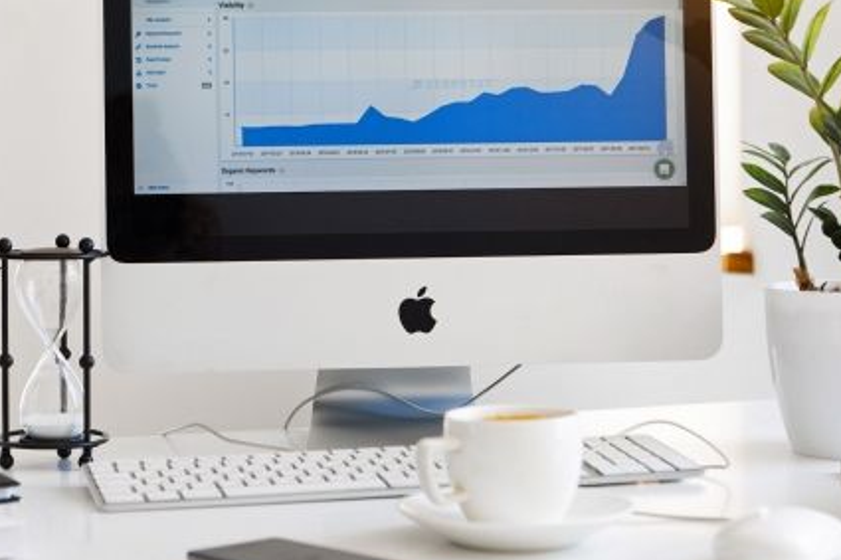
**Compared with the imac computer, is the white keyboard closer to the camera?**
Yep.

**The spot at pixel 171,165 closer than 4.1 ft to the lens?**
Nope.

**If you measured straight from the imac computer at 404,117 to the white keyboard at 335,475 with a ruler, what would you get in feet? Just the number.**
1.2

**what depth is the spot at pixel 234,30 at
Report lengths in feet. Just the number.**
6.7

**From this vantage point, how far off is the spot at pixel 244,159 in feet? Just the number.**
6.7

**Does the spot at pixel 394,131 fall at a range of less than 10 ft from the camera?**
Yep.

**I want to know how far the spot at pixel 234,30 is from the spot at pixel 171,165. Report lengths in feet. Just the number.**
0.4

